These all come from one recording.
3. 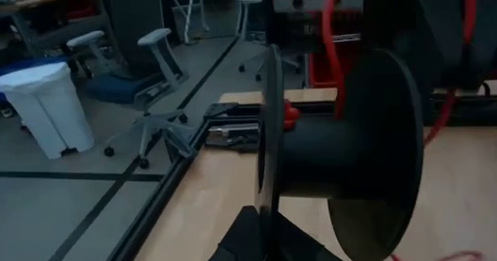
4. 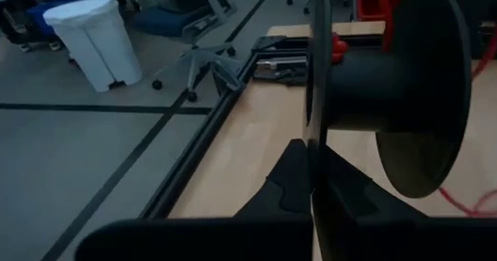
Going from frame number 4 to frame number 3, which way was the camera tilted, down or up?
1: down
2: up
2: up
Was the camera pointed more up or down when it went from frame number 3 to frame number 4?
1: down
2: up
1: down
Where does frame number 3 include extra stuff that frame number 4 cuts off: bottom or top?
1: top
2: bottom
1: top
